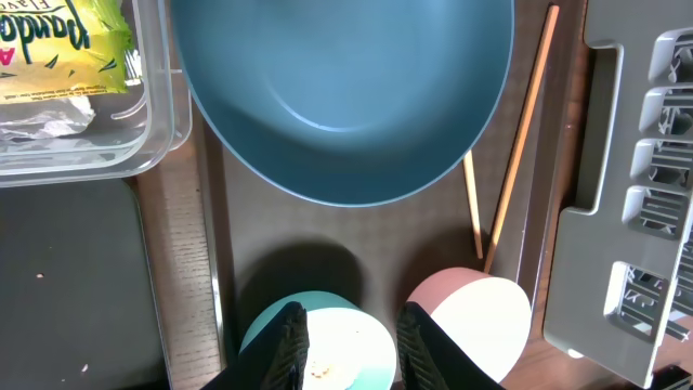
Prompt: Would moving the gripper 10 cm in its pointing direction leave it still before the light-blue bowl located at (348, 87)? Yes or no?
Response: Yes

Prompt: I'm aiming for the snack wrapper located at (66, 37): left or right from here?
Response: left

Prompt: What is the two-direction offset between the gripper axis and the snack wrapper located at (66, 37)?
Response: 12.5 cm left / 6.7 cm up

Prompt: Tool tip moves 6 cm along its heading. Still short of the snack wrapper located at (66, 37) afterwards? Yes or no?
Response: Yes

